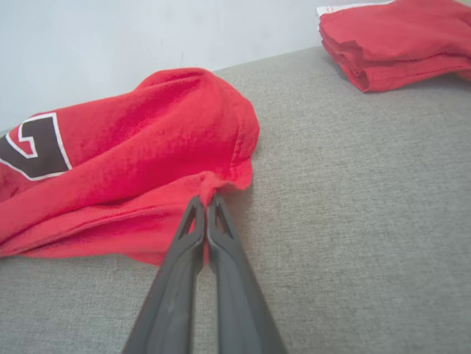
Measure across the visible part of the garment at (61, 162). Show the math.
Physical size ≈ 10.3 cm
Edge pixels: (44, 112), (93, 254)
Size in the image = √((93 - 44)² + (254 - 112)²) = 150 px
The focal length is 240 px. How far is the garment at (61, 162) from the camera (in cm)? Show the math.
Depth = focal length · physical size / size in the image = 240 · 10.3 / 150 = 16.5 cm
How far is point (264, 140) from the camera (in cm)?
19.8
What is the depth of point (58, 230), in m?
0.16
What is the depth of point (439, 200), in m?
0.13
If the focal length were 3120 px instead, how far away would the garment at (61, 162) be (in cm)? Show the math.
Depth = focal length · physical size / size in the image = 3120 · 10.3 / 150 = 214.2 cm
